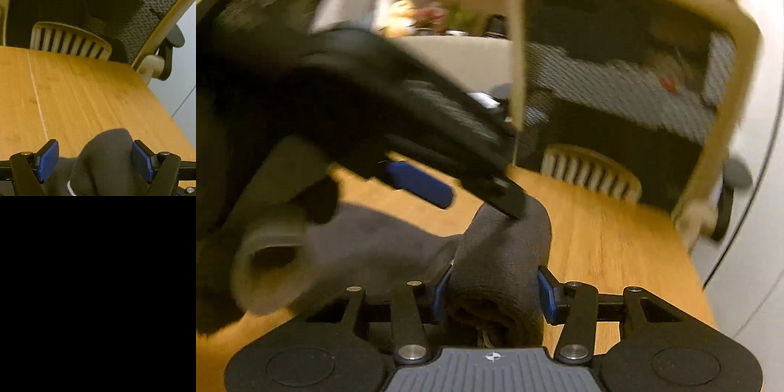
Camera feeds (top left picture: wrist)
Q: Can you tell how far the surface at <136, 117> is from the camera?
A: About 35.0 centimeters.
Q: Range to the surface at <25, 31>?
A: Estimated at 44.1 centimeters.
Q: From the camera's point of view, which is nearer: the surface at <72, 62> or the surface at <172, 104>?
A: The surface at <72, 62> is nearer.
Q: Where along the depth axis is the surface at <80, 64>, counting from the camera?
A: It's 41.1 centimeters away.
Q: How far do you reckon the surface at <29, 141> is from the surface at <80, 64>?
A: They're about 22.6 centimeters apart.
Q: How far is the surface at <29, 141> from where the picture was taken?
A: Maybe 22.5 centimeters.
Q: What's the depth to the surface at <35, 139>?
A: Its depth is about 23.1 centimeters.
